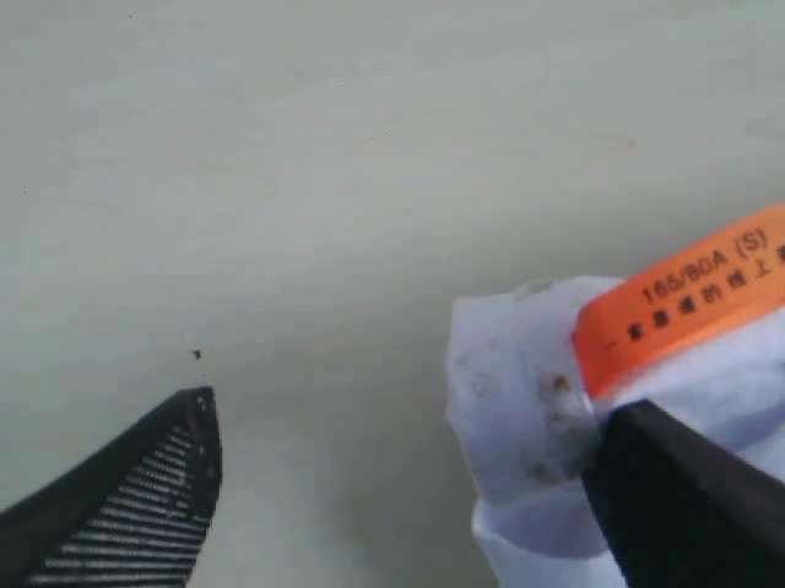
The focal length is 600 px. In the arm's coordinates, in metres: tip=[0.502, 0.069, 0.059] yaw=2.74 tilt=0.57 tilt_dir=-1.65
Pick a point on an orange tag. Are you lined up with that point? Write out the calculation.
Orange tag: pixel (687, 308)
Where the gripper would land: (445, 405)
Gap right in the image ~ 0.047 m
Gap up in the image ~ 0.021 m
Image right, in the arm's axes = (cos(yaw), sin(yaw)) = (cos(2.74), sin(2.74)) = (-0.920, 0.391)
Image up, in the arm's axes = (-sin(yaw), cos(yaw)) = (-0.391, -0.920)
Move = gap right * image right + gap up * image up = 0.047 * (-0.920, 0.391) + 0.021 * (-0.391, -0.920) = (-0.051, -0.001) m
New position = tip + move = (0.502, 0.069) + (-0.051, -0.001) = (0.451, 0.068) m
Distance to move = sqrt((-0.051)**2 + (-0.001)**2) = 0.051 m
Lined up (within 0.02 m)? 0.051 >= 0.02, so no
